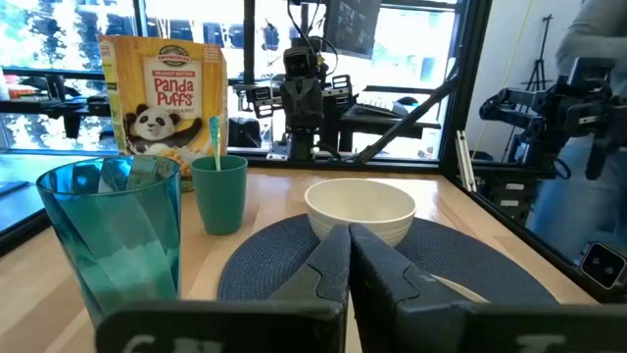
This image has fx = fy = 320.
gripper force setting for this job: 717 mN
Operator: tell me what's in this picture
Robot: a wooden table holds a bag of panda puffs, two teal cups and a white bowl on a dark placemat, with robot arms and bright windows behind it.
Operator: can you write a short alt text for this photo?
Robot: a black robot gripper reaches toward a white bowl on a dark round placemat, with teal cups and a panda puffs bag nearby.
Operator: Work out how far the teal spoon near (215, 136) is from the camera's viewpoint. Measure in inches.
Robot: Roughly 19.0 inches.
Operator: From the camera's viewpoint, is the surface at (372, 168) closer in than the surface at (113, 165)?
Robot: no
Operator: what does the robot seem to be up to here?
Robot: it looks like it's working on a breakfast setup, maybe getting cereal ready.
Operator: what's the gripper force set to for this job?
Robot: it's set to 717 mN.
